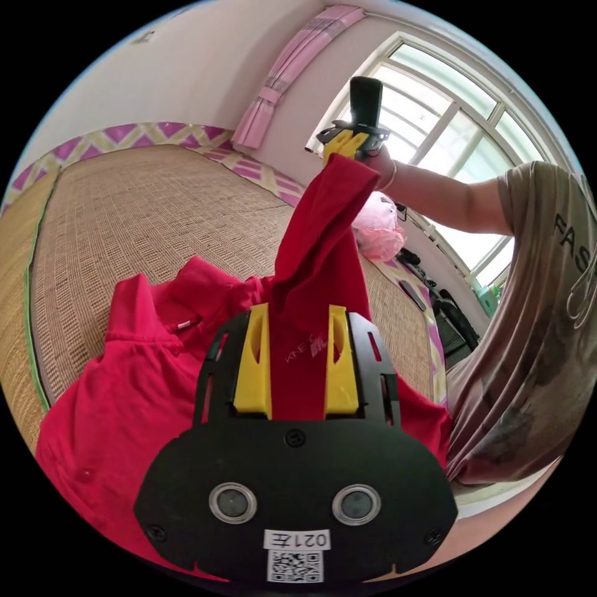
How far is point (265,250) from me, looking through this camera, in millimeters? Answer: 463
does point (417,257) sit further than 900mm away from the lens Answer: yes
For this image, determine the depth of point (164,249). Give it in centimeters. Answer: 30.9
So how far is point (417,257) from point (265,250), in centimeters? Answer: 131.7
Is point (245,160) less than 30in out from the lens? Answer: no
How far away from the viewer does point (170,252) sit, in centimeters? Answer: 31.2
